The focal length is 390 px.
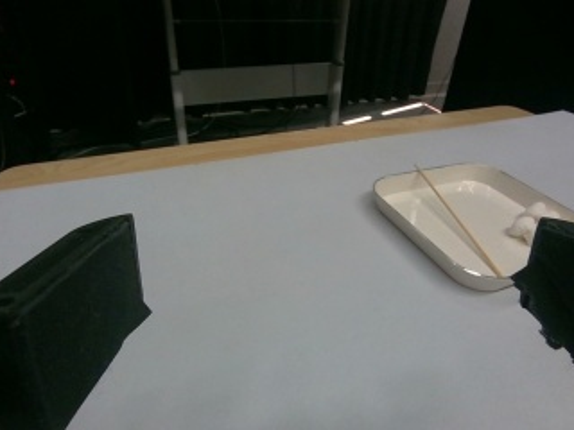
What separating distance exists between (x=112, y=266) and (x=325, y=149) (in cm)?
40.7

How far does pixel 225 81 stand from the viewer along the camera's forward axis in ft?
5.587

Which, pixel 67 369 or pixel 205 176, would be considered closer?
pixel 67 369

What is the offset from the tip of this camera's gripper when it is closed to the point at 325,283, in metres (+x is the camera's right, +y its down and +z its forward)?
(0.016, 0.041, 0.161)

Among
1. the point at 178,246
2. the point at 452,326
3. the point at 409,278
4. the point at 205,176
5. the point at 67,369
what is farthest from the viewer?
the point at 205,176

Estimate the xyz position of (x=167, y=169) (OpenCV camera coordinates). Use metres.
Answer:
(-0.124, -0.048, 0.409)

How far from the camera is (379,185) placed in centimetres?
36.4

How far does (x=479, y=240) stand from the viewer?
321 millimetres

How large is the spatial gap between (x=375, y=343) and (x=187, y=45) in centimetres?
178.0

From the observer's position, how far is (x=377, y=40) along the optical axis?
2.176 metres

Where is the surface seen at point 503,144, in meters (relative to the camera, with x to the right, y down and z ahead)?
(0.280, -0.092, 0.497)

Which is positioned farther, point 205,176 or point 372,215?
point 205,176

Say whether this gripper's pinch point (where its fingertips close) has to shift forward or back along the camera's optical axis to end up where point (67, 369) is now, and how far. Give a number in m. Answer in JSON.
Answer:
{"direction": "back", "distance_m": 0.050}

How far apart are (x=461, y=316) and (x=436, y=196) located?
0.155 meters

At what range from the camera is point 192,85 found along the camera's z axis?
1676 mm

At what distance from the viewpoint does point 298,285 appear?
0.273 metres

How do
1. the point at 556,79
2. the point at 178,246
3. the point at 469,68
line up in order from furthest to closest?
the point at 469,68 > the point at 556,79 > the point at 178,246

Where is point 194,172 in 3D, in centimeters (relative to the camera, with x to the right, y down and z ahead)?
(-9.6, -4.4, 40.6)

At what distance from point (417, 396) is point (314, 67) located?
5.780 ft

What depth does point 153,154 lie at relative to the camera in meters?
0.480

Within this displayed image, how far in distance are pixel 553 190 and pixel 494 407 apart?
290mm

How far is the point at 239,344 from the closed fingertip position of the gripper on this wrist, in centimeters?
14.1

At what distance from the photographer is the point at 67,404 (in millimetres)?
64

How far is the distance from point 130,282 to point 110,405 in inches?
6.07

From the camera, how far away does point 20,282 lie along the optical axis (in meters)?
0.061

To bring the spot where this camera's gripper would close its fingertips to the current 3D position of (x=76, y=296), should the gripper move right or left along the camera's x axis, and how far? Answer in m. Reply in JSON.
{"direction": "left", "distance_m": 0.047}

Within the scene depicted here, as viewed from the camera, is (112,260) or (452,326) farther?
(452,326)
